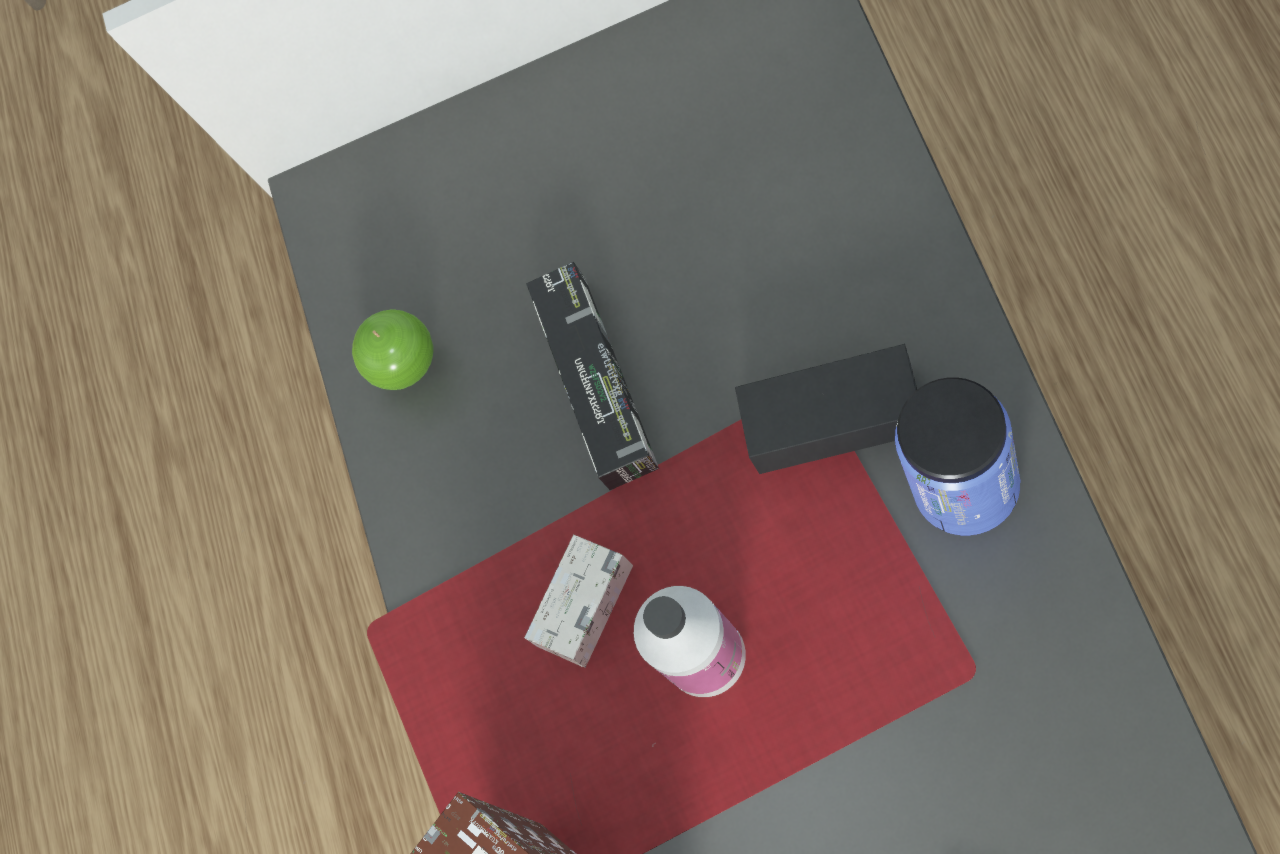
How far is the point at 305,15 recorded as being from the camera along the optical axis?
59.73 inches

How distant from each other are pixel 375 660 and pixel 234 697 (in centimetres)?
22.1

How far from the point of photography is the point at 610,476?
148.0cm

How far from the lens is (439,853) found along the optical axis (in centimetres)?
123.5

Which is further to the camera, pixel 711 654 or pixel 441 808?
pixel 441 808

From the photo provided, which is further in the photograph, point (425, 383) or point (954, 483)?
point (425, 383)

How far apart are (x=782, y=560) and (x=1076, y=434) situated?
1.00 meters

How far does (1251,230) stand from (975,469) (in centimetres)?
126.4

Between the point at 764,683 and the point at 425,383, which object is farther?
the point at 425,383

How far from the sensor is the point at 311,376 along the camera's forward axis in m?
2.66

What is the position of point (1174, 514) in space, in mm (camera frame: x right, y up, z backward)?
(696, -114, -2260)

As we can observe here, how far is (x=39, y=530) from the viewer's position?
269.0 cm

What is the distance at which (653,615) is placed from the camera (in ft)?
4.28

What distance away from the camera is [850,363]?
1439 millimetres

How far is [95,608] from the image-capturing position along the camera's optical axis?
8.596 feet

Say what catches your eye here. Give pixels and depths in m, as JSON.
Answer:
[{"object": "box", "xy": [825, 409], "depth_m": 1.432}]

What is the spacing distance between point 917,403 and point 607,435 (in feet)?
0.97

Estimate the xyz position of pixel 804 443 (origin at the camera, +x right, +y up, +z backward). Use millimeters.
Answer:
(135, -14, -1427)
